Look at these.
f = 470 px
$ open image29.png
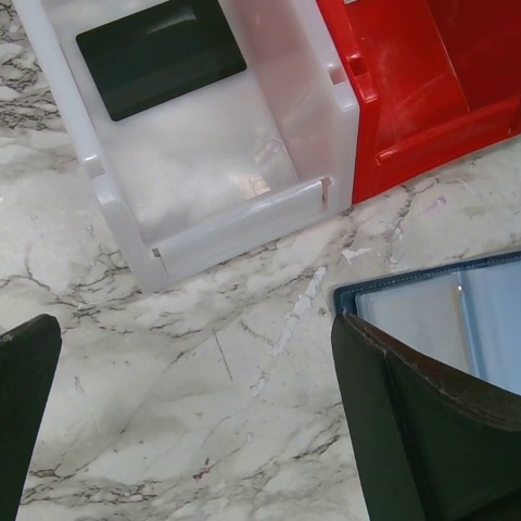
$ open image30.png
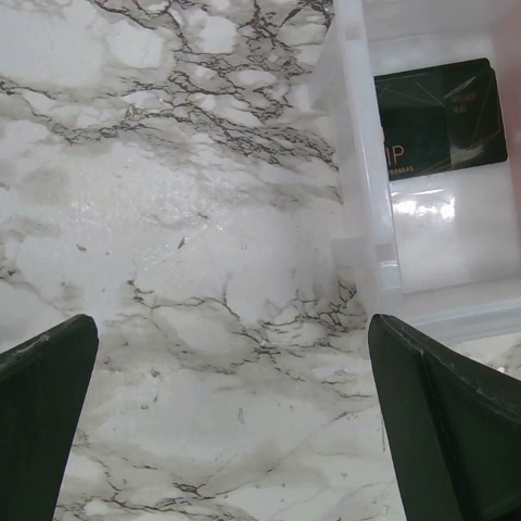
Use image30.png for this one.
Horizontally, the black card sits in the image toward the right.
